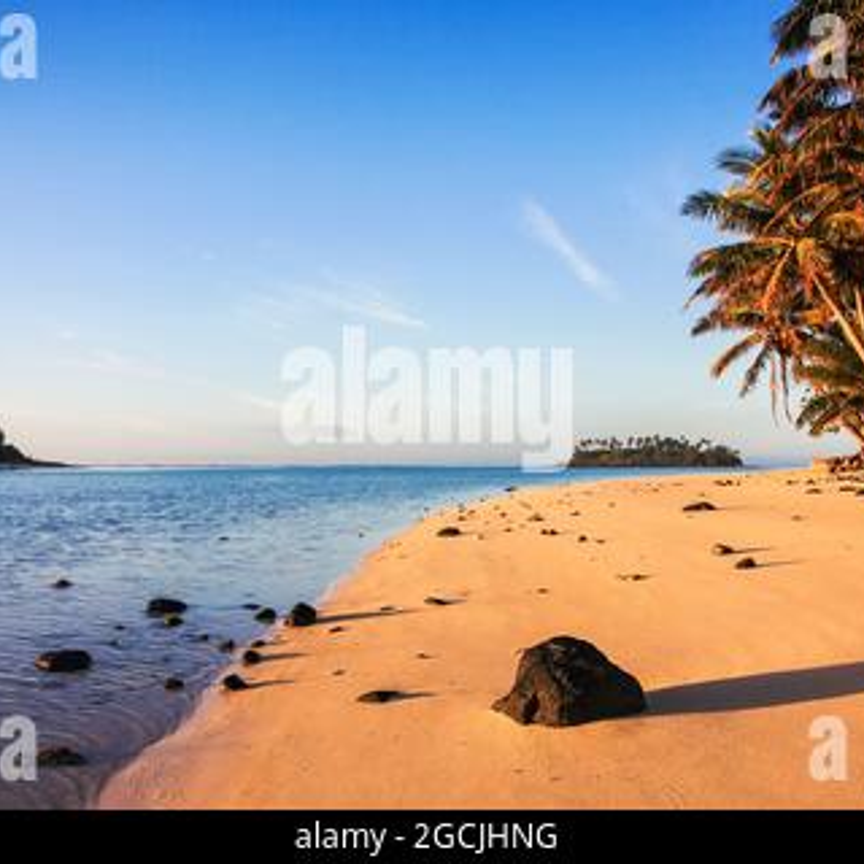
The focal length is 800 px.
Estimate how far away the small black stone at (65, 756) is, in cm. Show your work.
Endpoints: (36, 756), (85, 756)
Physical span ≈ 35.2 cm
Apparent span = 85 − 36 = 49 px
Distance from the camera = focal length × physical span ÷ apparent span = 800 × 35.2 ÷ 49 = 574.7 cm
